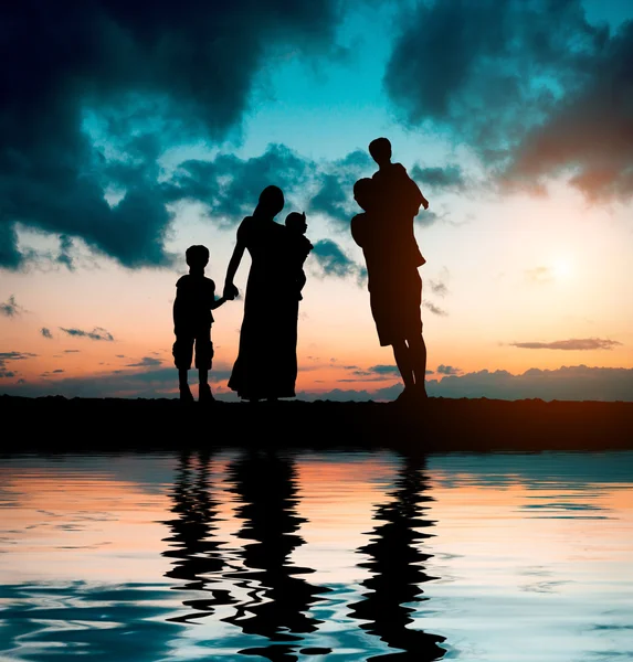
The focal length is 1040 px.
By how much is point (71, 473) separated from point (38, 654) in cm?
580

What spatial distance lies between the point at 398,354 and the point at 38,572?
8.81 m

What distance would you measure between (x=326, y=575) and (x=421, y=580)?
36 cm

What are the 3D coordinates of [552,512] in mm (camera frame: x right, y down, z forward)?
(1331, 1023, 5867)

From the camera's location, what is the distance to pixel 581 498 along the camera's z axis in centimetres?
663

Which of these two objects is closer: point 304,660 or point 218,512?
point 304,660

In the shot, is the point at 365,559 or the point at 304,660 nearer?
the point at 304,660

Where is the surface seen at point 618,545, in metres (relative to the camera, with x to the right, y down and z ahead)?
(1.37, 0.98, 4.73)

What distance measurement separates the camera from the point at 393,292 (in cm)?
1261

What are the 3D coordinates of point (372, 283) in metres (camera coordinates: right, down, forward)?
(0.69, -0.59, 12.84)

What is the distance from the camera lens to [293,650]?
2811mm

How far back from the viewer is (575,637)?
3004 mm

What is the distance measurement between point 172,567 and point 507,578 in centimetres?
129

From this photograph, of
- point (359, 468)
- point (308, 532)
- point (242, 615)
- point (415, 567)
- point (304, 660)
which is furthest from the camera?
point (359, 468)

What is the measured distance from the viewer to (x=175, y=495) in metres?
6.68

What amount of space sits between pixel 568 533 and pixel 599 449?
253 inches

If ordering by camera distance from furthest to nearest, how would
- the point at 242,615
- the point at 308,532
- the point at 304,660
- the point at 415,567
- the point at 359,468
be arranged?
the point at 359,468, the point at 308,532, the point at 415,567, the point at 242,615, the point at 304,660

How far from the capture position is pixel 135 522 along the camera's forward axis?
5438mm

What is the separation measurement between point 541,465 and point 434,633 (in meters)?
6.55

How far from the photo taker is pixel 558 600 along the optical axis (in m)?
3.51

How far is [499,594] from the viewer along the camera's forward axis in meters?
3.60

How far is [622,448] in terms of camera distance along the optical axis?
1142 cm

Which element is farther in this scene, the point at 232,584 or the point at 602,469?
the point at 602,469
